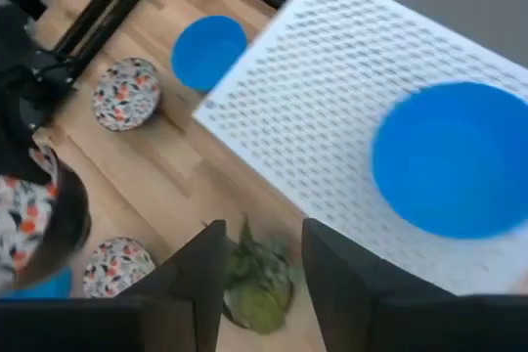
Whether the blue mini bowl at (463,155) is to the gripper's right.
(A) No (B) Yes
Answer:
B
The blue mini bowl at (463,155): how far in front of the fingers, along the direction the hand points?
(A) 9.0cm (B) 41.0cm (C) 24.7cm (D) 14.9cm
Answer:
D
